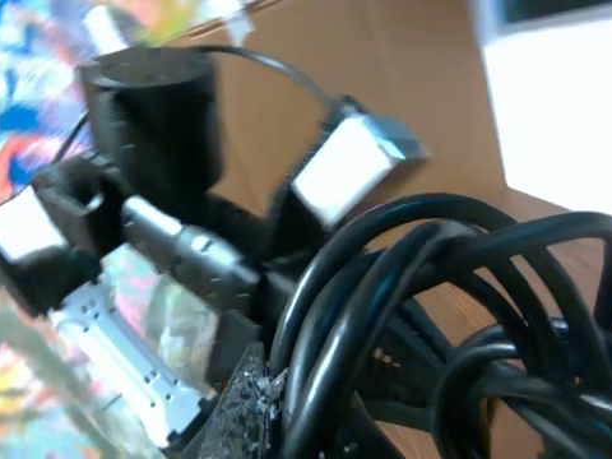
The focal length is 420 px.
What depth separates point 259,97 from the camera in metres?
0.902

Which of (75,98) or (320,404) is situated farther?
(75,98)

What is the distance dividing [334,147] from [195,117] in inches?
2.67

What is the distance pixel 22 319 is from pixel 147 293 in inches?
12.08

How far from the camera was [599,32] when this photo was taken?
697mm

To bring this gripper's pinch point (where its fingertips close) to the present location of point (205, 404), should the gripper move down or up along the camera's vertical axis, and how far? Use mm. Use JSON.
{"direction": "down", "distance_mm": 165}

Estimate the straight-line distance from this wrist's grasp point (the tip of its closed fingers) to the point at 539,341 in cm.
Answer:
7.0

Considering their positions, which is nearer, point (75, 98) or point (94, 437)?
point (75, 98)

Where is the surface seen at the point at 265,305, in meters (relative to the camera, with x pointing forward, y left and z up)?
(0.160, 0.016, -0.029)

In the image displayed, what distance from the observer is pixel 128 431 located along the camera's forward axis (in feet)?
3.755

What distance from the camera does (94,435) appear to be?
3.693 ft

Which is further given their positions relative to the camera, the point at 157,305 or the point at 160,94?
the point at 157,305

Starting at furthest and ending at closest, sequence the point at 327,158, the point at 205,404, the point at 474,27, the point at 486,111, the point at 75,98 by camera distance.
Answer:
the point at 486,111 > the point at 474,27 > the point at 75,98 > the point at 205,404 > the point at 327,158

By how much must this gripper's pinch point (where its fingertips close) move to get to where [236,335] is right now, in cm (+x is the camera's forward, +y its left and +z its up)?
(6.8, 2.1, -0.8)

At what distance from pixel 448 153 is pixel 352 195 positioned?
95.5 centimetres

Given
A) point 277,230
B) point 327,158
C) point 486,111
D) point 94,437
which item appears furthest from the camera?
point 94,437

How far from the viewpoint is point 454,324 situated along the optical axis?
2.318ft

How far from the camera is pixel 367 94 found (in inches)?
37.12

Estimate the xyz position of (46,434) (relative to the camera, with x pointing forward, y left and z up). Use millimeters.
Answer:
(1097, 721, -568)

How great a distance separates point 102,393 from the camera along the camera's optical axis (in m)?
1.087

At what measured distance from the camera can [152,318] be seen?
105.4cm

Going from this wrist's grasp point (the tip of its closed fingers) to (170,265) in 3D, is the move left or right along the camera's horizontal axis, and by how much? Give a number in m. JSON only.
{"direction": "left", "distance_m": 0.064}

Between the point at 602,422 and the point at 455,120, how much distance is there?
994mm

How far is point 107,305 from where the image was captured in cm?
45.6

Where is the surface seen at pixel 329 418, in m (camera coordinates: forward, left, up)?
(0.063, -0.003, -0.029)

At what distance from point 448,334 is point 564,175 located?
45.6 cm

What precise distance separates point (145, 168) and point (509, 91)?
38.02 inches
